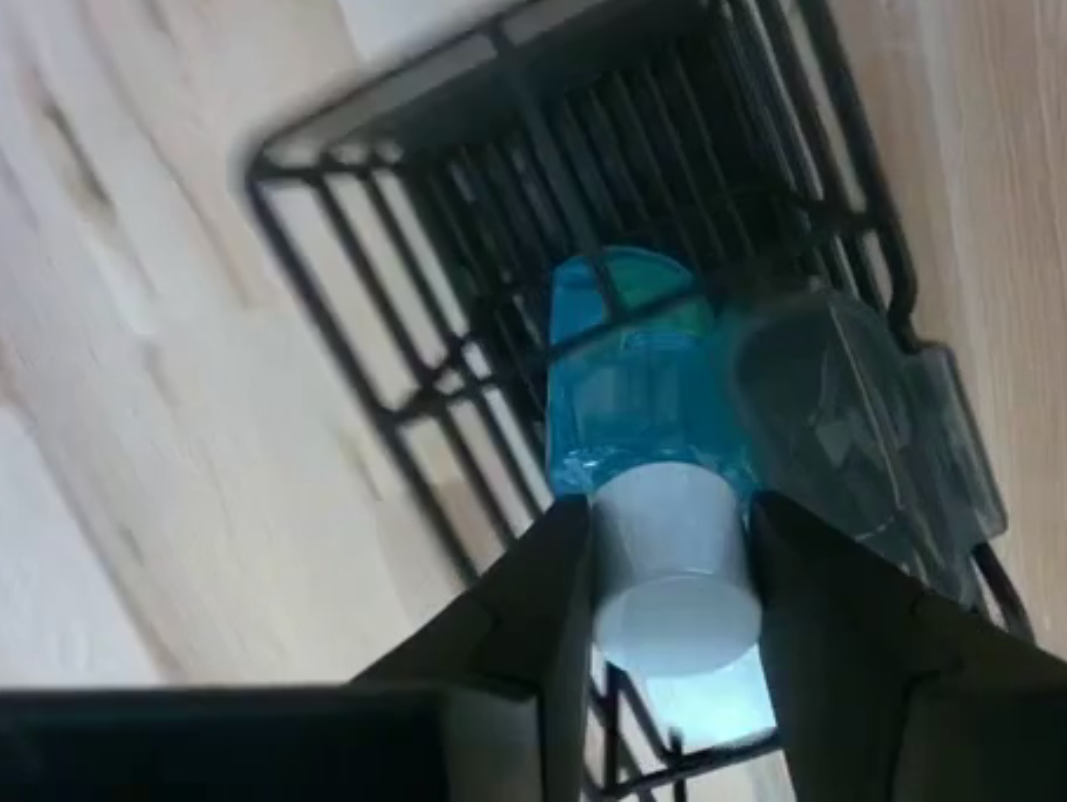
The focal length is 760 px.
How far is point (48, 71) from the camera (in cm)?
19.0
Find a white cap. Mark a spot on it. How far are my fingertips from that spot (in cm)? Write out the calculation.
Where the fingertips would meet: at (677, 519), depth ≈ 11.0 cm
White cap: at (678, 605), depth ≈ 9.1 cm
Ahead = object depth - fingertip depth = 9.1 - 11.0 = -1.9 cm
Right of the fingertips ≈ -0.2 cm
Down from the fingertips ≈ 0.7 cm
Total distance = √(ahead² + right² + down²) = √((-1.9)² + (-0.2)² + 0.7²) = 2.0 cm
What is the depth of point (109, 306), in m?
0.207
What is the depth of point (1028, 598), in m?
0.222
